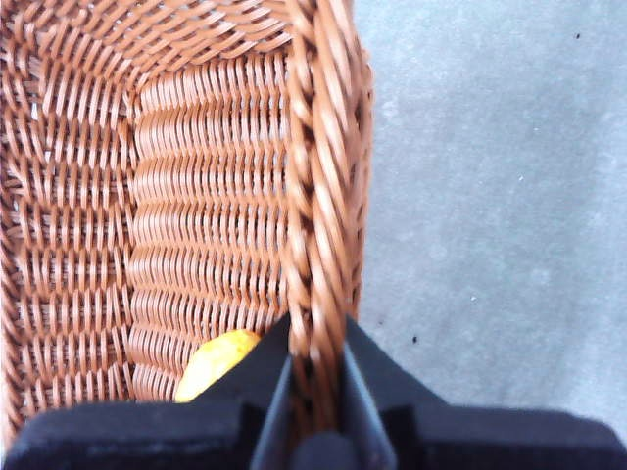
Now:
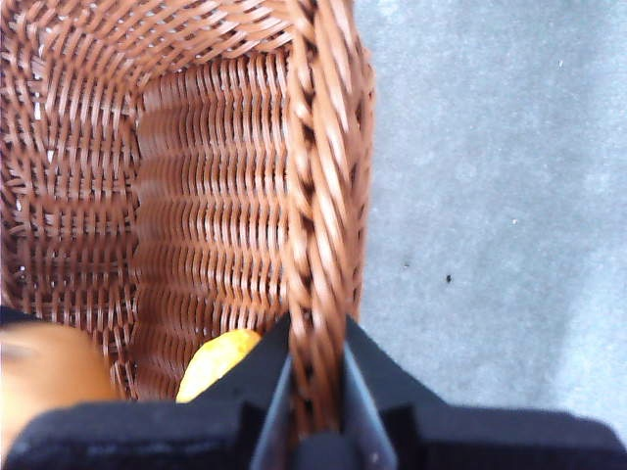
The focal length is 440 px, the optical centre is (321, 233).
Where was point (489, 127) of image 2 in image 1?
[460, 219]
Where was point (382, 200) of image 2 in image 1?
[366, 264]
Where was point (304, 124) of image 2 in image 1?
moved
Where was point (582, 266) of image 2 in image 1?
[524, 343]
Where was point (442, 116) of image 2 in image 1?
[423, 203]
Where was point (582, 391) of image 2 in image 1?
hidden
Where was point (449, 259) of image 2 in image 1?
[416, 323]
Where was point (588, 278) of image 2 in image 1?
[528, 353]
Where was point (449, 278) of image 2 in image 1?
[415, 339]
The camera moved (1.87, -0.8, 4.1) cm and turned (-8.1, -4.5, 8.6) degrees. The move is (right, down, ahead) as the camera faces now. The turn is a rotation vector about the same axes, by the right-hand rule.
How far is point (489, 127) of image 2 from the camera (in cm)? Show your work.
In image 1: (460, 219)
Lens distortion: small
With the camera's turn undone = (460, 219) rotated by (8.1, 4.5, -8.6) degrees = (493, 130)
Parallax in x = 493 - 489 = 4 px, too small to triangulate
Estimated depth ~ 24.3 cm
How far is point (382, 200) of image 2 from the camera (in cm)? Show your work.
In image 1: (366, 264)
Lens distortion: small
With the camera's turn undone = (366, 264) rotated by (8.1, 4.5, -8.6) degrees = (401, 192)
Parallax in x = 401 - 382 = 19 px
Pixels from centre = 401 - 321 = 80 px
Depth = (focal length * move right - pixels from centre * move ahead) / parallax = (440 * 1.87 - 80 * 4.1) / 19 = (822.8 - 328) / 19 = 494.8 / 19 = 26.0 cm
